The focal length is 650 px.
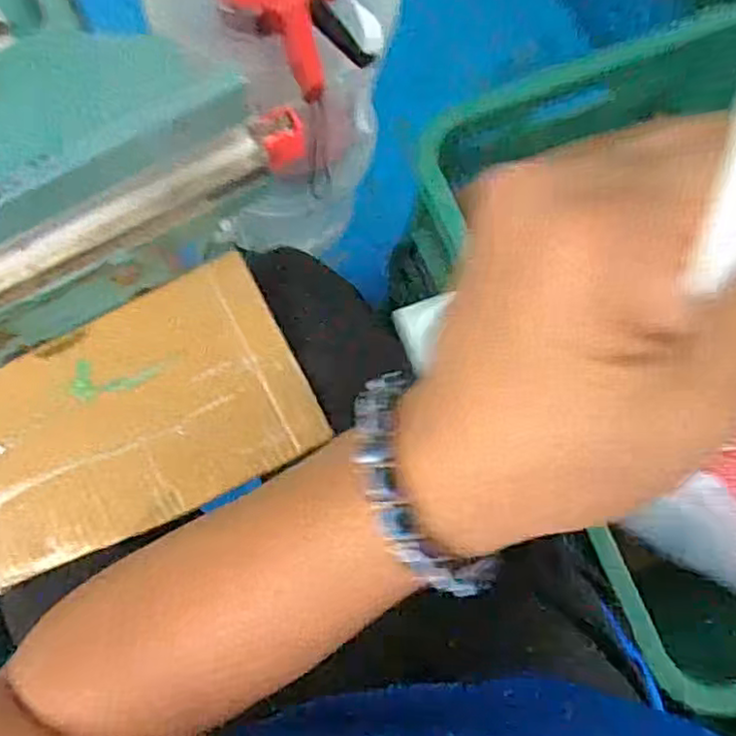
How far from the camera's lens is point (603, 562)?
0.518 m

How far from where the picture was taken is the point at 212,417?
0.505 metres

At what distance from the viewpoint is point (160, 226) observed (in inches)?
17.77

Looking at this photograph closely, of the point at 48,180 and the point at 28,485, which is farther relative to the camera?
the point at 28,485

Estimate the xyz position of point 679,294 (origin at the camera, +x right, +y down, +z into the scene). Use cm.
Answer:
(5.3, -1.3, 11.7)

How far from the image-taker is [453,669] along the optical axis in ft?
1.327

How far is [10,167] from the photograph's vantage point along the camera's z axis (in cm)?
35.1

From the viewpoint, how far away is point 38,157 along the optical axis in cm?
35.4

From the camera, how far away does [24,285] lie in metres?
0.421

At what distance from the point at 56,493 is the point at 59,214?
22.0 cm

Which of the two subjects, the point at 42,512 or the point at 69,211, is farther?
the point at 42,512

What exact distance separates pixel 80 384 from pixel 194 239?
0.147 metres

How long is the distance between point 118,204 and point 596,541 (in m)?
0.425

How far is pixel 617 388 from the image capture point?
0.420 ft

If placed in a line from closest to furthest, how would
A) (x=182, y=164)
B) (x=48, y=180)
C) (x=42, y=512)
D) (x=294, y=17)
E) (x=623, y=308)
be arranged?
1. (x=623, y=308)
2. (x=48, y=180)
3. (x=182, y=164)
4. (x=42, y=512)
5. (x=294, y=17)

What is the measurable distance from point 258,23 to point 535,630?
547 mm

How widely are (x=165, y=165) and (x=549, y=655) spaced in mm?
384

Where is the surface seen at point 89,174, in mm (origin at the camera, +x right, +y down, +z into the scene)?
(-169, -118, 377)

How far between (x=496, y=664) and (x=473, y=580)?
269mm

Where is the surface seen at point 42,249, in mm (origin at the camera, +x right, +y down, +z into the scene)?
(-214, -78, 406)

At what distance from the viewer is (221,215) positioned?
47.3 centimetres

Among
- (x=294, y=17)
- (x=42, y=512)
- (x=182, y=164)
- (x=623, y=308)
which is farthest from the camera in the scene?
(x=294, y=17)

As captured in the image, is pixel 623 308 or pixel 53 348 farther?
pixel 53 348
